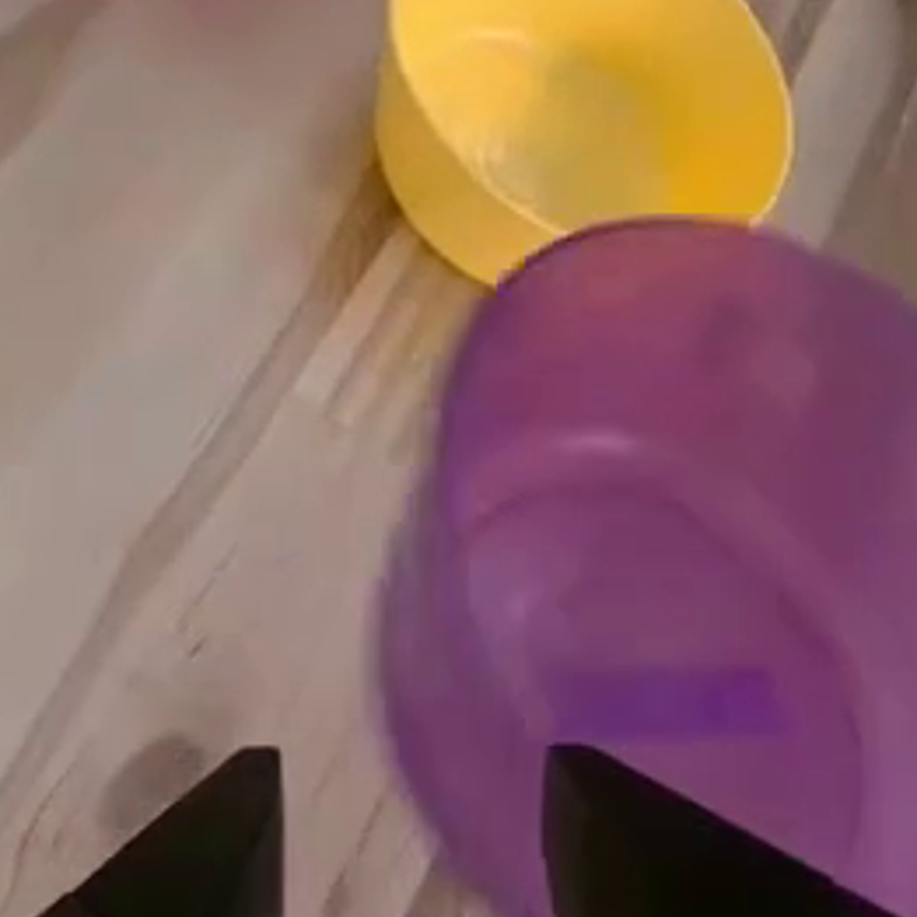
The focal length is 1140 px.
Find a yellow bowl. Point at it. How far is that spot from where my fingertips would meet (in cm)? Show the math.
Where the fingertips would meet: pixel (434, 793), depth ≈ 10.9 cm
Yellow bowl: pixel (586, 99), depth ≈ 35.6 cm
Forward = object depth - fingertip depth = 35.6 - 10.9 = 24.7 cm
Right of the fingertips ≈ 7.2 cm
Down from the fingertips ≈ -17.6 cm
Distance = sqrt(forward^2 + right^2 + down^2) = sqrt(24.7^2 + 7.2^2 + (-17.6)^2) = 31.2 cm
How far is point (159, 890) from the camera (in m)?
0.074
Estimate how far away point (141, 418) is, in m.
0.285
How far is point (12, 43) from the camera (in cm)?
30.6
